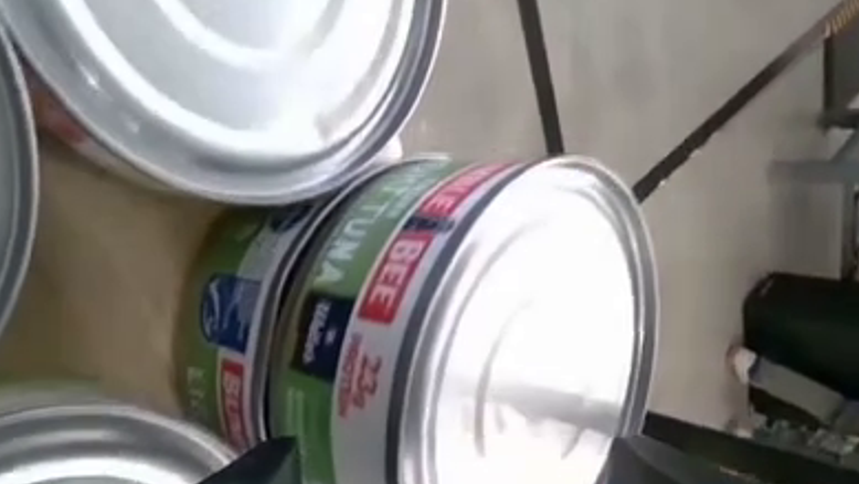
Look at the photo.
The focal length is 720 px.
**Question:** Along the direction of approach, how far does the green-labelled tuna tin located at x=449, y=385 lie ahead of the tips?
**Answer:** Around 0.6cm.

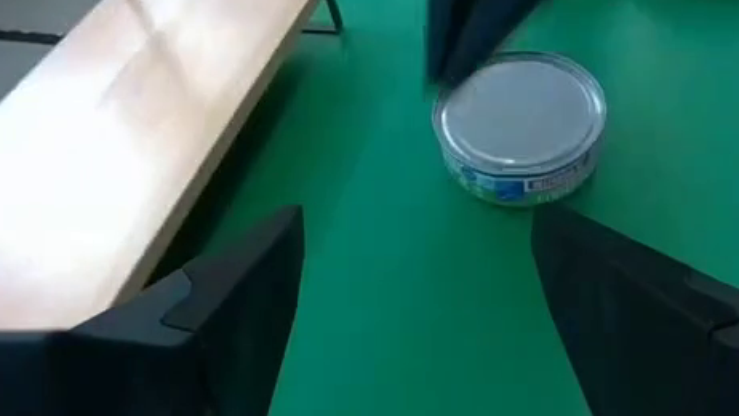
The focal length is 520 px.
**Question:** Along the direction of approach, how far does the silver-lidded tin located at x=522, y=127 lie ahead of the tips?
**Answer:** Around 11.7cm.

